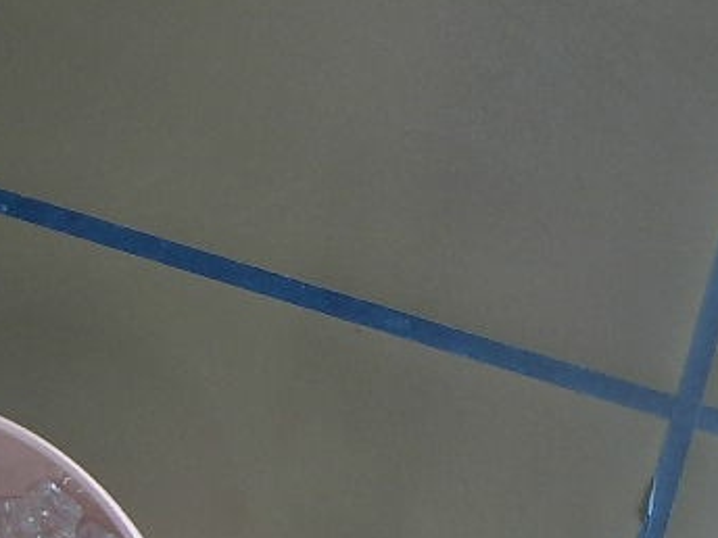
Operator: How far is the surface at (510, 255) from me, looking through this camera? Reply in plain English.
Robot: It's roughly 39.6 centimetres from the lens.
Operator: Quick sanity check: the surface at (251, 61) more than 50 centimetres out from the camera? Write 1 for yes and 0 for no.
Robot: 0
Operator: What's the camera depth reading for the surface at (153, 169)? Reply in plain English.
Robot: Approximately 41.0 centimetres.
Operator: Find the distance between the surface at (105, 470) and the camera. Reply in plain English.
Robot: 38.1 centimetres from the camera.
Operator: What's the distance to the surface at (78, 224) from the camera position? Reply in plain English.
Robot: Roughly 40.5 centimetres from the viewpoint.
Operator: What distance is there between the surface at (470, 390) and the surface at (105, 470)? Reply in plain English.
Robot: Around 14.8 centimetres.
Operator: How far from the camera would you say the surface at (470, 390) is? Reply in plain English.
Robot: Approximately 38.3 centimetres.
